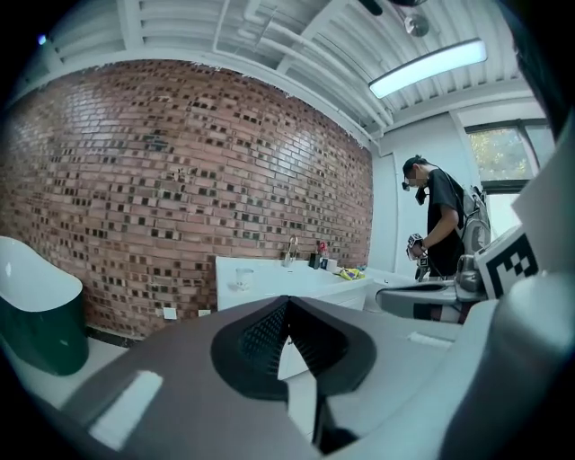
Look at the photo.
| the spot at (x=341, y=225) distance from viewpoint | 4.7 feet. |
| the spot at (x=287, y=121) distance from viewpoint | 3.5 feet. |
| the spot at (x=186, y=180) distance from viewpoint | 2.4 feet. |
| the spot at (x=373, y=149) distance from viewpoint | 6.0 feet. |
